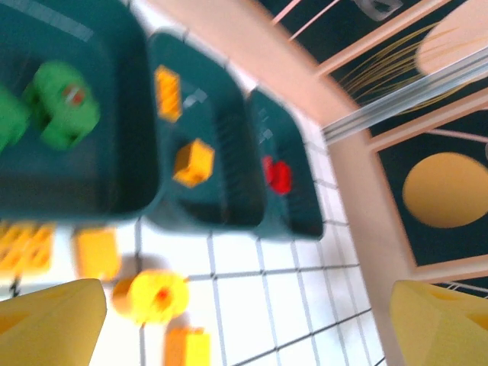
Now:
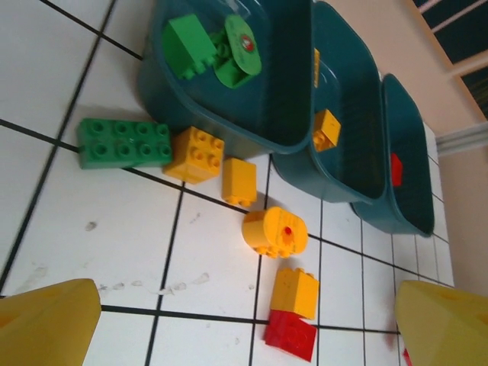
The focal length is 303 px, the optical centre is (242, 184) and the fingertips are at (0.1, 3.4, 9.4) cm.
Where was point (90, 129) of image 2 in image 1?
out of view
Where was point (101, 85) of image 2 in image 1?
out of view
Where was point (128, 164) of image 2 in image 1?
out of view
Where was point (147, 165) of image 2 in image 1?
out of view
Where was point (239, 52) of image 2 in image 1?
[63, 108]
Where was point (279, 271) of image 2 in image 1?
[167, 335]
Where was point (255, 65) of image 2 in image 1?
[89, 118]
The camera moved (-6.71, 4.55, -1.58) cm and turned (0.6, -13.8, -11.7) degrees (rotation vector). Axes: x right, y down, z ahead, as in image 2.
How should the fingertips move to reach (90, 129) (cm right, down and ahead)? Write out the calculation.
In image 1: out of view, so can't triangulate
Depth by eye ≈ 19.9 cm
Right of the camera = (x - centre x) · depth / focal length = (90 - 242) · 19.9 / 303 = -10.0 cm
Down from the camera = (y - centre y) · depth / focal length = (129 - 184) · 19.9 / 303 = -3.6 cm
From the fingertips = (right, down, depth) - fingertips = (-10.0, -3.6, 19.9) - (0.1, 3.4, 9.4) = (-10.1, -7.0, 10.5) cm
Between the fingers? no
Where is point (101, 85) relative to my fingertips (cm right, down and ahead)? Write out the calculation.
In image 1: out of view, so can't triangulate
Depth by eye ≈ 23.2 cm
Right of the camera ≈ -11.0 cm
Down from the camera ≈ -7.7 cm
From the fingertips = (right, down, depth) - fingertips = (-11.0, -7.7, 23.2) - (0.1, 3.4, 9.4) = (-11.1, -11.1, 13.8) cm
Between the fingers? no
